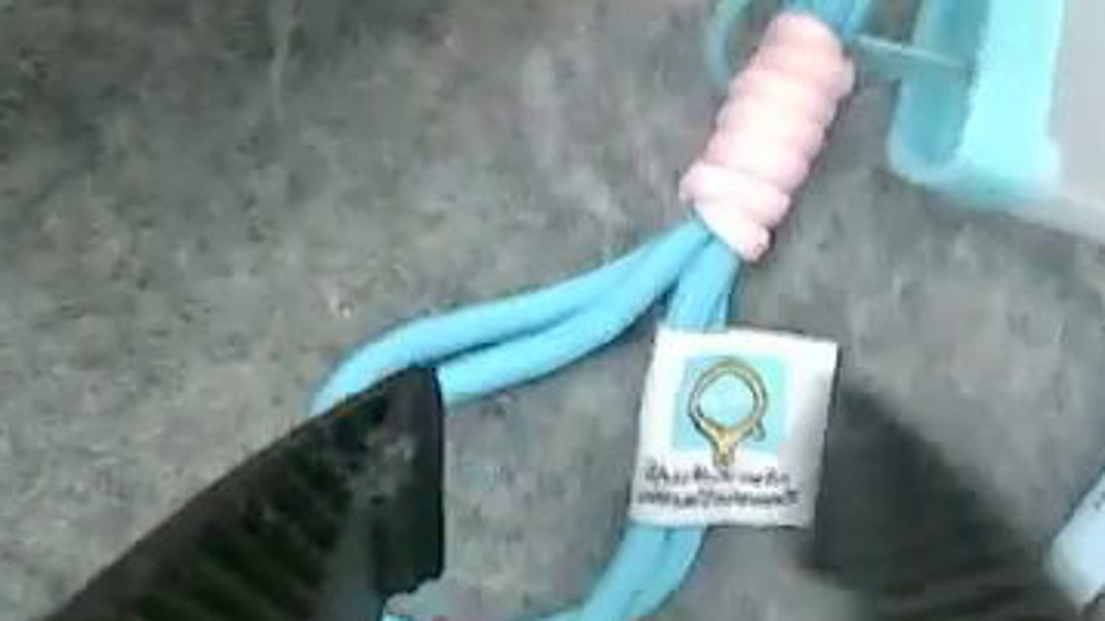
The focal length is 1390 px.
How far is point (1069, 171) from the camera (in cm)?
22.2
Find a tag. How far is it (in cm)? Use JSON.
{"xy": [733, 437], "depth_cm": 20.8}
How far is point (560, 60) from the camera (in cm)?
20.7
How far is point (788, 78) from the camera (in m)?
0.208
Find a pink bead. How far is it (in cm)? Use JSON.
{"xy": [776, 137], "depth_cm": 20.7}
